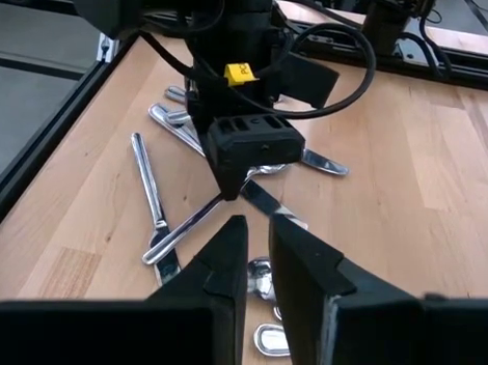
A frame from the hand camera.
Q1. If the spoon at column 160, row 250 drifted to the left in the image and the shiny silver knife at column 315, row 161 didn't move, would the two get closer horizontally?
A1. No

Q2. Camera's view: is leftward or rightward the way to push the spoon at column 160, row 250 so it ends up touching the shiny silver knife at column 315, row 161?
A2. Rightward

